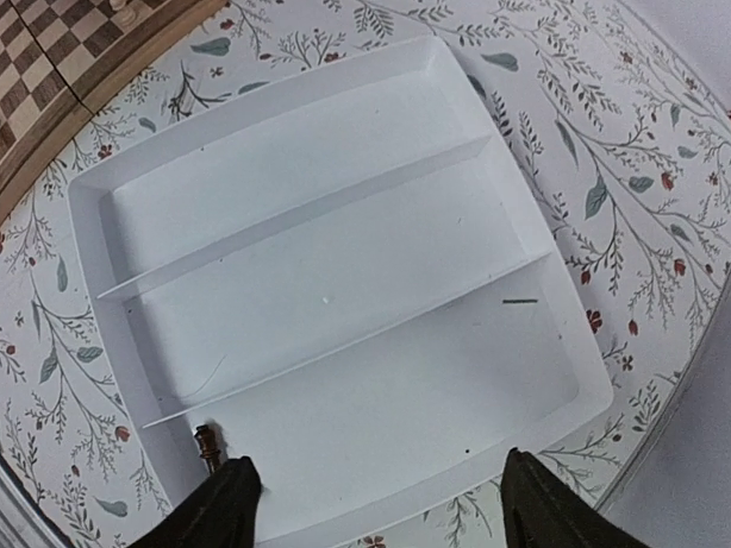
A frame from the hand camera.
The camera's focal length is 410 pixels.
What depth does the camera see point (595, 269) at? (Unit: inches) Measured from the camera, point (595, 269) is 10.1 inches away.
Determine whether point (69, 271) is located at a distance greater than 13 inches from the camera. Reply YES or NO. NO
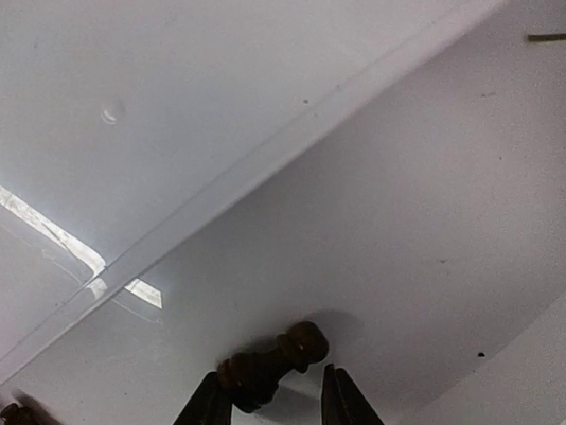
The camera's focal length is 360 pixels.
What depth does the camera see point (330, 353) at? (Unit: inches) Measured from the camera, point (330, 353) is 3.8 inches away.
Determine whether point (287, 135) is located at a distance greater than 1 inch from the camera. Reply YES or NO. YES
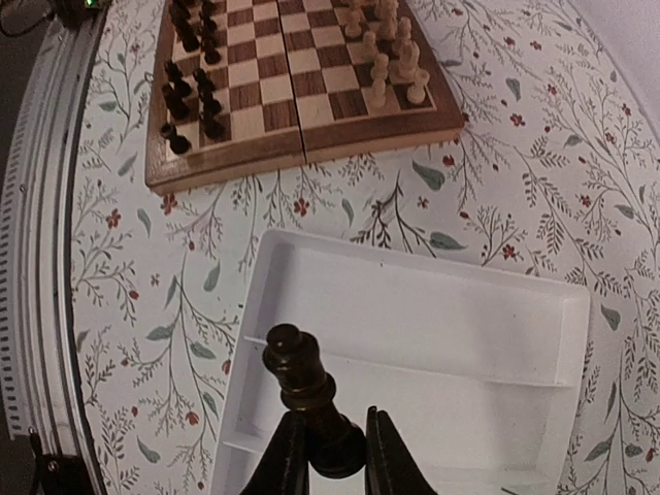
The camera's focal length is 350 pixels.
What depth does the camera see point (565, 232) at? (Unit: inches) Measured from the camera, point (565, 232) is 11.0 inches away.
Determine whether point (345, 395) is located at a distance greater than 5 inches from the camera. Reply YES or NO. YES
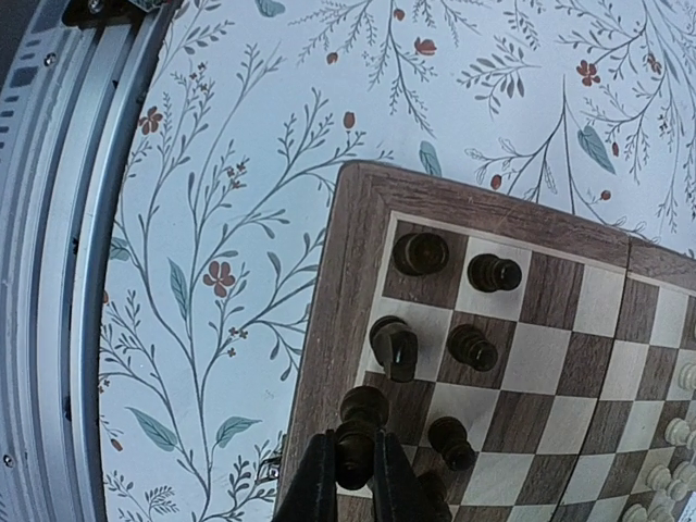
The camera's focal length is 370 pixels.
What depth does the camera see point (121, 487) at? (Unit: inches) Measured from the camera, point (121, 487) is 6.4 inches away.
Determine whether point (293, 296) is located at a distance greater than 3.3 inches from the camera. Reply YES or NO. YES
